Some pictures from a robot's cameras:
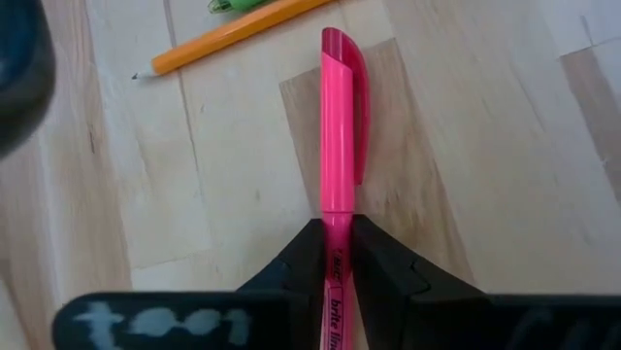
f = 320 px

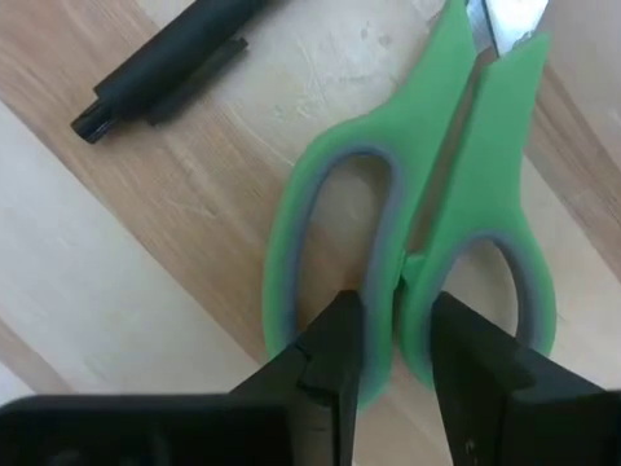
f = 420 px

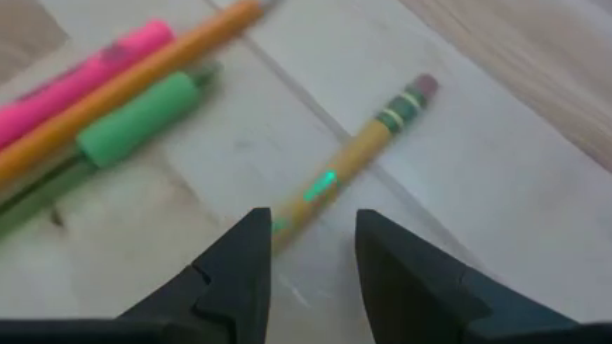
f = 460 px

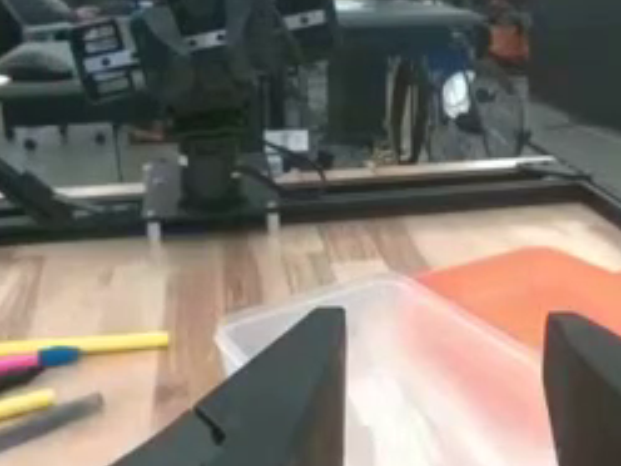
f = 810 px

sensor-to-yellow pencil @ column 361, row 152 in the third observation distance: 12.7 centimeters
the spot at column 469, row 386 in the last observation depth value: 46.6 centimeters
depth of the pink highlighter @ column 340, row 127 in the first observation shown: 9.4 centimeters
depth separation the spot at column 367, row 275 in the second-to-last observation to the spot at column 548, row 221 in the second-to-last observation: 2.5 centimeters
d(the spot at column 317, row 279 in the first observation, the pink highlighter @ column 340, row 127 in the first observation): 4.6 centimeters
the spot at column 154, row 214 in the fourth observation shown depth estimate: 74.5 centimeters
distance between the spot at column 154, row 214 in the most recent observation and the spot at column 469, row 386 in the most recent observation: 37.7 centimeters
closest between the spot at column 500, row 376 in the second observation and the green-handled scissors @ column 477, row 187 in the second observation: The spot at column 500, row 376 in the second observation
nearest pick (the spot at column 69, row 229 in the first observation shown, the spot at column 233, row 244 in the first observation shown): The spot at column 233, row 244 in the first observation shown
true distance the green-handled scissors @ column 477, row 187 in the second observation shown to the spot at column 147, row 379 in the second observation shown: 8.7 centimeters
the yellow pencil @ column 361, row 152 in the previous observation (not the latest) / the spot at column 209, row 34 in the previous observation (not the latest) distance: 5.9 centimeters
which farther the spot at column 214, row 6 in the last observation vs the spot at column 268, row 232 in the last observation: The spot at column 268, row 232 in the last observation
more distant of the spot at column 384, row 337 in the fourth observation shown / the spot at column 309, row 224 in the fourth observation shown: The spot at column 309, row 224 in the fourth observation shown
